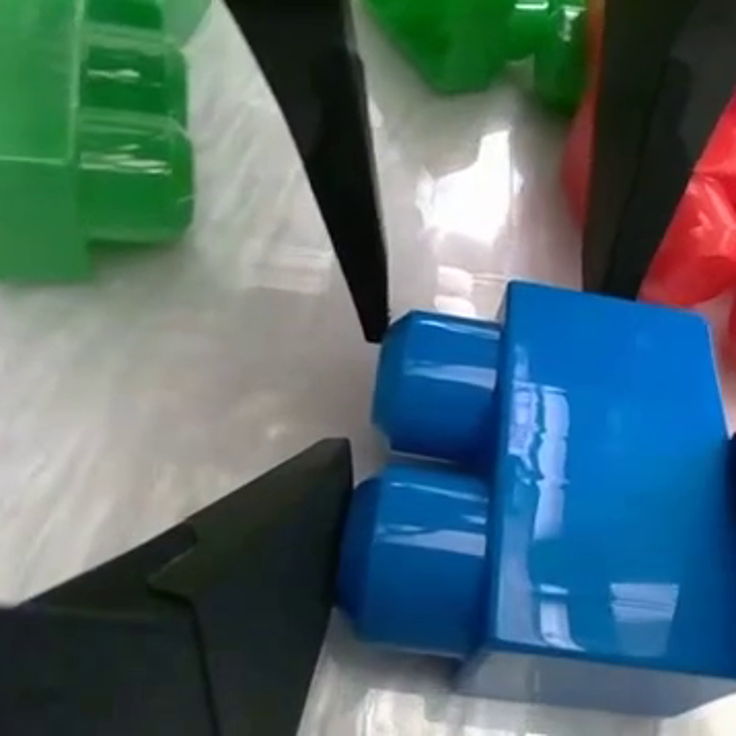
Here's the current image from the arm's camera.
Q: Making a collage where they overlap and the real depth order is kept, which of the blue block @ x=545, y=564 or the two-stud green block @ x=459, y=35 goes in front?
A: the blue block
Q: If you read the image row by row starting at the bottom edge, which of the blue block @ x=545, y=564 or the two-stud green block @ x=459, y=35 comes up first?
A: the blue block
